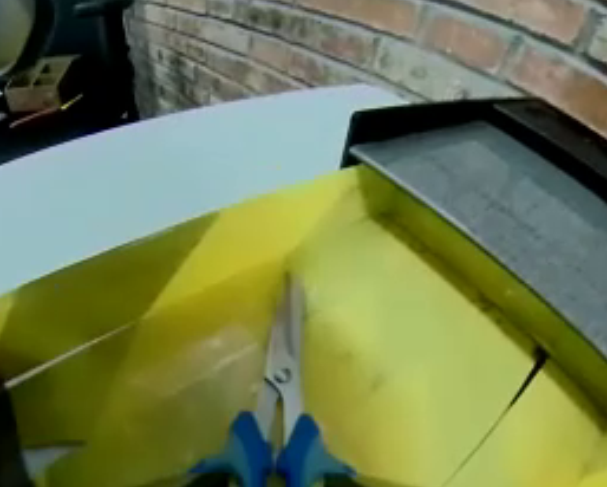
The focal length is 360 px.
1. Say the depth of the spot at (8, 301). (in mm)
The spot at (8, 301) sits about 105 mm away.
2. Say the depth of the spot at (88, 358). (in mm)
The spot at (88, 358) sits about 135 mm away.
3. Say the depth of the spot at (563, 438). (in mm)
The spot at (563, 438) sits about 133 mm away.
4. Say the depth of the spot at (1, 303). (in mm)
The spot at (1, 303) sits about 103 mm away.
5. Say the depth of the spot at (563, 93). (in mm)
The spot at (563, 93) sits about 313 mm away.
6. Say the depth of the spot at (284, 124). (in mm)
The spot at (284, 124) sits about 349 mm away.
